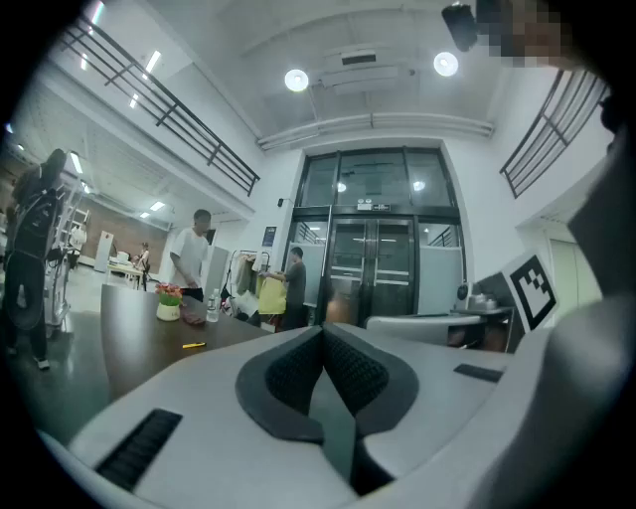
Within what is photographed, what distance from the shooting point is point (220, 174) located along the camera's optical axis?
2.519 m

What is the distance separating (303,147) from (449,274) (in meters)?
4.427

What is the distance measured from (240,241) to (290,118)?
349.3 centimetres

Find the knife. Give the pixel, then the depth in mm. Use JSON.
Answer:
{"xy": [194, 345], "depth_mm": 430}

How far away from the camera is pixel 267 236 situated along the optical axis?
3.117m

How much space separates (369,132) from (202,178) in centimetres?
375.8

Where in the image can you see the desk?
(130, 333)

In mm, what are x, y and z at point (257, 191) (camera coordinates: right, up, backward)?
(-1624, 1608, -3616)

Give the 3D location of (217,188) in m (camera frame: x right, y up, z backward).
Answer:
(-2.007, 1.257, -2.470)

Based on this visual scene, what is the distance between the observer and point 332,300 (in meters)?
2.674

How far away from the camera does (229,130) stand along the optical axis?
264.2 centimetres

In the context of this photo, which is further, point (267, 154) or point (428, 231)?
point (267, 154)

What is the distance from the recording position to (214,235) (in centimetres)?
386.5

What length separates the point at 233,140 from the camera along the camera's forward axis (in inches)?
110.64

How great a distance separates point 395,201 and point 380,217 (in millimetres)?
528

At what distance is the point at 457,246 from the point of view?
2.261 meters

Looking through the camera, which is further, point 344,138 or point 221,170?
point 344,138

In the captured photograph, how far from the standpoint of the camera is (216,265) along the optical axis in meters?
3.078
